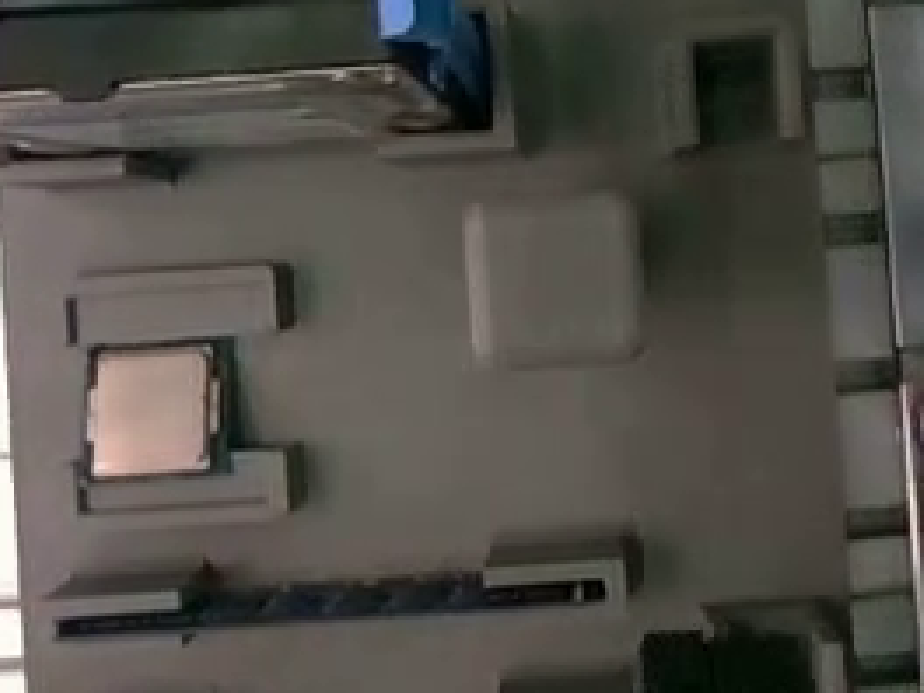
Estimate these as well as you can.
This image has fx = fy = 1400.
1. i wonder if the processor chip at <162, 414> is wider than 1.5 cm
Write 1 for yes and 0 for no.
1
